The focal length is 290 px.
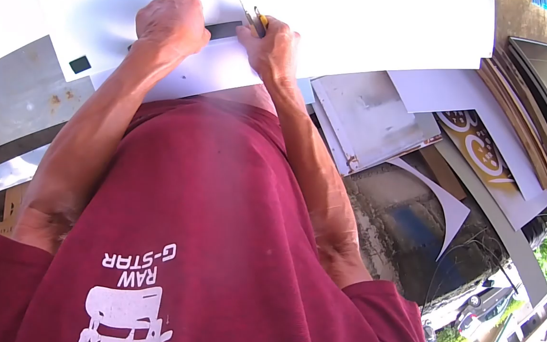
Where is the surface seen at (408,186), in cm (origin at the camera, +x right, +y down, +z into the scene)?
(60.5, 5.9, 119.7)

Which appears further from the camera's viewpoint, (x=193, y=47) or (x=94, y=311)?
(x=193, y=47)

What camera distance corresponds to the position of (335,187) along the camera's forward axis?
390 mm

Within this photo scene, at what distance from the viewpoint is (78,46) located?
35.8 centimetres

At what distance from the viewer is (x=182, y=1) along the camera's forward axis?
0.962 feet

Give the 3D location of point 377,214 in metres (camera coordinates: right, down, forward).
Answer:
(0.414, 0.159, 1.089)

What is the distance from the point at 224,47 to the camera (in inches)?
16.91

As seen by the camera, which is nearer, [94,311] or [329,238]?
[94,311]

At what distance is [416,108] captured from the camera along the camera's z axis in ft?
4.029

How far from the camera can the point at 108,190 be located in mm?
244

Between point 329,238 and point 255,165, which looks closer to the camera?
point 255,165

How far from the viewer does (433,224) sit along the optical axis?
1017mm

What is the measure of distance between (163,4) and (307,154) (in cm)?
25.8

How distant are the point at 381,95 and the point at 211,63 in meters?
1.041

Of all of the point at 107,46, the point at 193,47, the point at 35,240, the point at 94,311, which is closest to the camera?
the point at 94,311

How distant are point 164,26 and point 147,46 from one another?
30mm

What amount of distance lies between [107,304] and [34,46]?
0.443 metres

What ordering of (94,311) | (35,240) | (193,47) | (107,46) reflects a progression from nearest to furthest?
(94,311)
(35,240)
(193,47)
(107,46)

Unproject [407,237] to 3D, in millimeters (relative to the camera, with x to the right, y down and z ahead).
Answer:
(512, 232, 990)

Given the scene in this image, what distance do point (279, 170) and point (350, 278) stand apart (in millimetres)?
154

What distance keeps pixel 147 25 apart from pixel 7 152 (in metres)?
1.550

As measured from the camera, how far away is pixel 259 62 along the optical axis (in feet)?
1.220

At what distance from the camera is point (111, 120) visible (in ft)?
0.843
